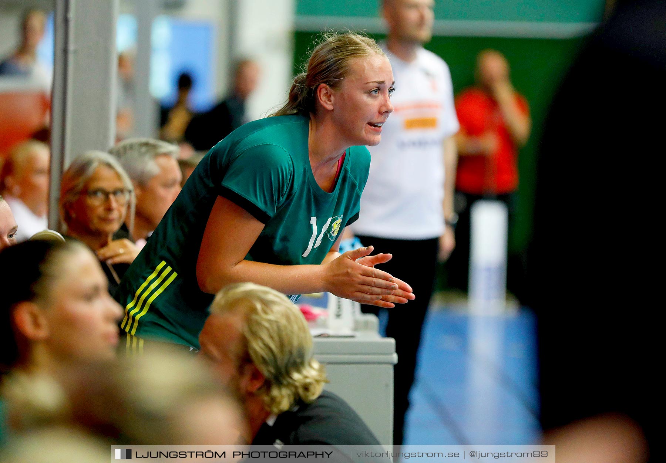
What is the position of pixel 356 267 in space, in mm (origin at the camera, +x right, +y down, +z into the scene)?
(62, 94, 4109)

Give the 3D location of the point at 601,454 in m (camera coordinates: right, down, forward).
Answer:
(0.22, 0.18, 1.29)

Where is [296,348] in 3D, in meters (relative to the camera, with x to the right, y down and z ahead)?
(-0.09, 0.28, 3.82)

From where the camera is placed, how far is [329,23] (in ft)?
59.9

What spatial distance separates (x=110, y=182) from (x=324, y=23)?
12.4 metres

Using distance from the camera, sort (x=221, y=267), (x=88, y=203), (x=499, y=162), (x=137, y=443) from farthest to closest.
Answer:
(x=499, y=162)
(x=88, y=203)
(x=221, y=267)
(x=137, y=443)

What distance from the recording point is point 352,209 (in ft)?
16.2

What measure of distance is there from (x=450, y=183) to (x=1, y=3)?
11.2 m

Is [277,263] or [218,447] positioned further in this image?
[277,263]

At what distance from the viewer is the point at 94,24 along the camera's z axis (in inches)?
273

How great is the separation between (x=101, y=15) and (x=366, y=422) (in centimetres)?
249

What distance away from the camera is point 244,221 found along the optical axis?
413 centimetres

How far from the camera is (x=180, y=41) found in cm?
2122

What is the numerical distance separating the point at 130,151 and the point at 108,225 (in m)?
0.81

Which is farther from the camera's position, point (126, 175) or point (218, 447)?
point (126, 175)

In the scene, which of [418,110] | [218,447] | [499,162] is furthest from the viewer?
[499,162]

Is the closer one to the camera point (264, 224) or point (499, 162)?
point (264, 224)

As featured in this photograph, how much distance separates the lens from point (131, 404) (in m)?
1.89

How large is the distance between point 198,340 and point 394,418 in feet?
9.63

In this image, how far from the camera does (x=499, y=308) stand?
16250 mm

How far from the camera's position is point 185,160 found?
7309mm

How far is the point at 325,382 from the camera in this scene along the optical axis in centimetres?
404

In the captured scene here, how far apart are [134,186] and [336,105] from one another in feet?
7.39
